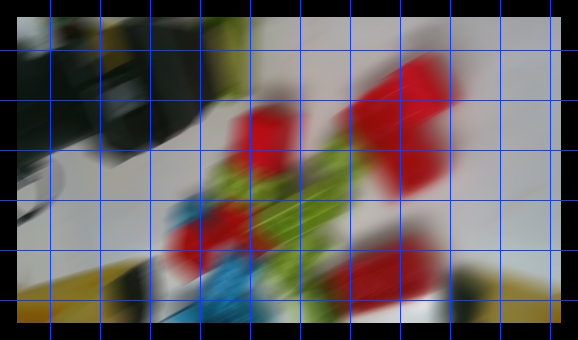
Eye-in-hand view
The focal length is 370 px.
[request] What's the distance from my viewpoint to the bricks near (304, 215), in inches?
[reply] Roughly 10.2 inches.
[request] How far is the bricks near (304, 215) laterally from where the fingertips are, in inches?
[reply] Close to 0.2 inches to the right.
